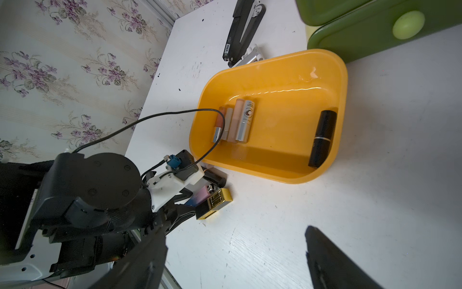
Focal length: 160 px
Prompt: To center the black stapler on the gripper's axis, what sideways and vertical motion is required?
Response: Right 0.010 m, then up 0.116 m.

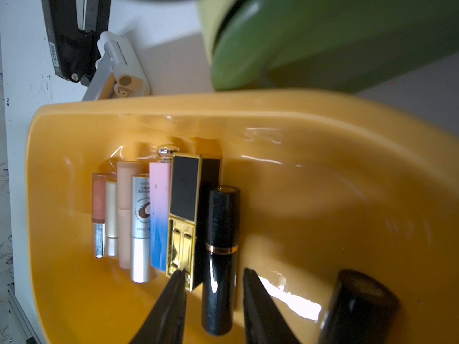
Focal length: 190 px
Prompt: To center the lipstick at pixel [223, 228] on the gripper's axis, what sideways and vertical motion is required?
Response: Right 0.006 m, then up 0.016 m.

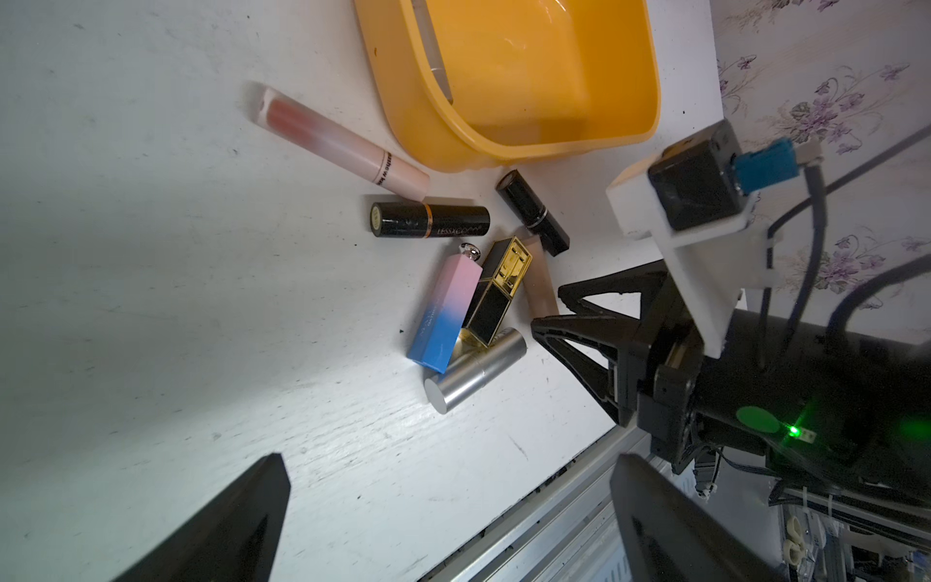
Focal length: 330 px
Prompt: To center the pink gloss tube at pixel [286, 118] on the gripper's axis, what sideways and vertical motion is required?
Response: Left 0.084 m, then up 0.085 m.

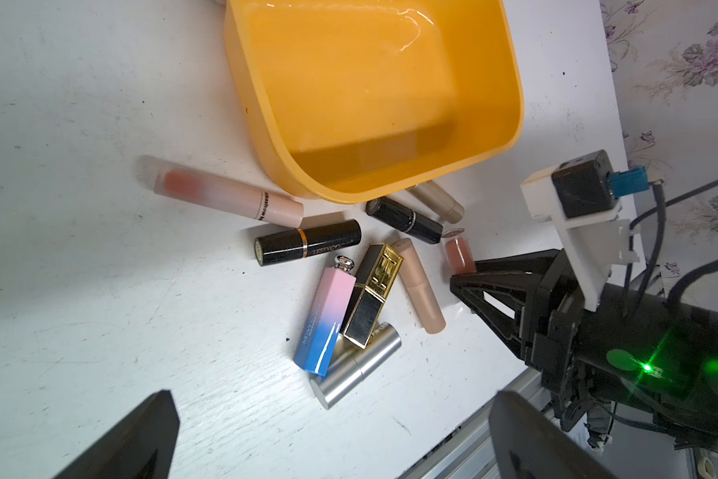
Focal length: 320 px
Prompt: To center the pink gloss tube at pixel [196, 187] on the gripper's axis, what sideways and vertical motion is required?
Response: Left 0.088 m, then up 0.023 m.

